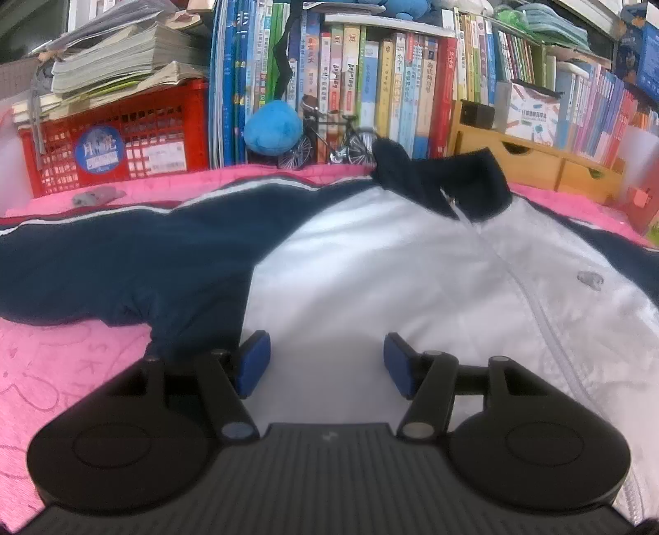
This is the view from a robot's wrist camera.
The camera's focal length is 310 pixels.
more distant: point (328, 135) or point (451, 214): point (328, 135)
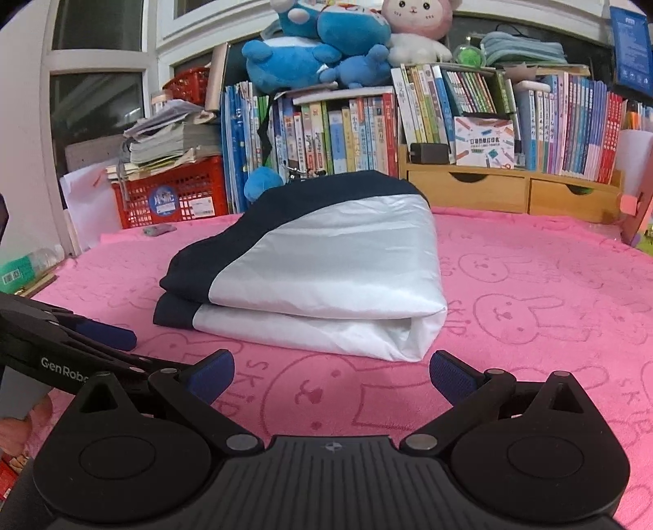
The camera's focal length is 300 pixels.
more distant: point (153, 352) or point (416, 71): point (416, 71)
